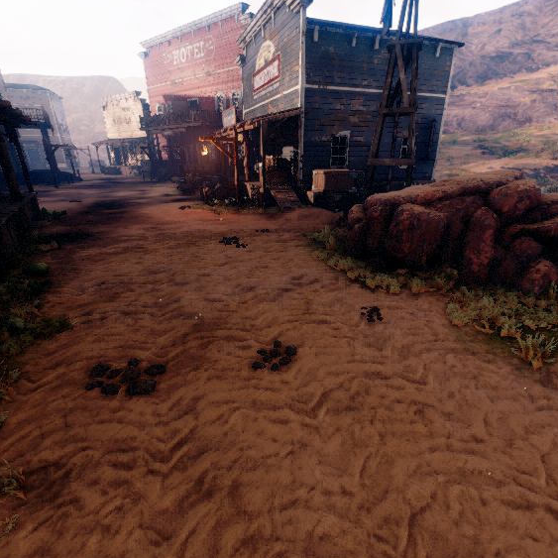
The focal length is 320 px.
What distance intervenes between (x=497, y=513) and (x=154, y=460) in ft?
8.91

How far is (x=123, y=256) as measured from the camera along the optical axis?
8328 mm

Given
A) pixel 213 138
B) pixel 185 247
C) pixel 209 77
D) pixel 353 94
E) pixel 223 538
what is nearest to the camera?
pixel 223 538

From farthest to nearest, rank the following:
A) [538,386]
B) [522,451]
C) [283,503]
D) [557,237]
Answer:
[557,237] → [538,386] → [522,451] → [283,503]

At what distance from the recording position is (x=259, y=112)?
764 inches

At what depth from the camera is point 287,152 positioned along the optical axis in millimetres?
16053

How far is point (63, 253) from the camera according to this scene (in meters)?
8.60

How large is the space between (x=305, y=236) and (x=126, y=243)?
213 inches

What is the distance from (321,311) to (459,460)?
296 cm

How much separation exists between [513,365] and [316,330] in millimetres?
2531

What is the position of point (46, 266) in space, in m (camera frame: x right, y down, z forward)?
(-5.04, -0.26, 6.97)

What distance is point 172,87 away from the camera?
109 ft

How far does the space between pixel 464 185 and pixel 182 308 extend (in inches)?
240

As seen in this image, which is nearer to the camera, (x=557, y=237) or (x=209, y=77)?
(x=557, y=237)

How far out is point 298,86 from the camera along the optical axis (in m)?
14.0

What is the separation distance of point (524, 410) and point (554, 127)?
50288mm

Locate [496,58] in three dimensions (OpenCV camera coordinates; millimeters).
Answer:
(38599, -38954, 57560)

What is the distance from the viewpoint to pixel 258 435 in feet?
9.61

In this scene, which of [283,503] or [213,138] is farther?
[213,138]

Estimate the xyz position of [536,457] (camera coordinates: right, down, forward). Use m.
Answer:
(2.22, 1.54, 2.63)

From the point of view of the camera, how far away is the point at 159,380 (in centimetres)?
370

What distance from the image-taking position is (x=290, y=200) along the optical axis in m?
14.1

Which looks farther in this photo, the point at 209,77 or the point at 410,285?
the point at 209,77
